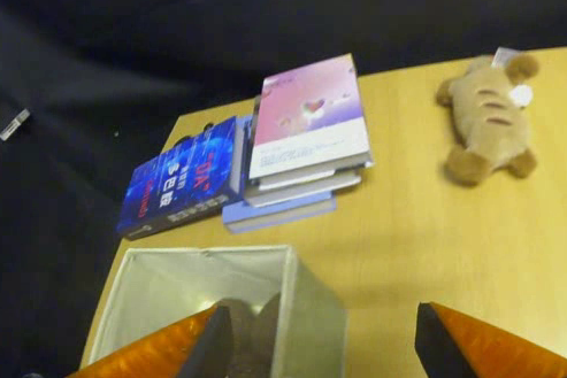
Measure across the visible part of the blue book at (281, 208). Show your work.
True size ≈ 17.0 cm
Endpoints: (223, 220), (335, 198)
Size in the image = √((335 - 223)² + (220 - 198)²) = 114 px
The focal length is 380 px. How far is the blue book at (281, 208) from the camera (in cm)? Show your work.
Distance from the camera = focal length · true size / size in the image = 380 · 17.0 / 114 = 56.7 cm
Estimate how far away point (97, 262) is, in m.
0.91
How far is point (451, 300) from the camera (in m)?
0.39
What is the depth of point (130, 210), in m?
0.63
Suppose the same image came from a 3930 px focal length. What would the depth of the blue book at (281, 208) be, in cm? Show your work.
Distance from the camera = focal length · true size / size in the image = 3930 · 17.0 / 114 = 586.1 cm
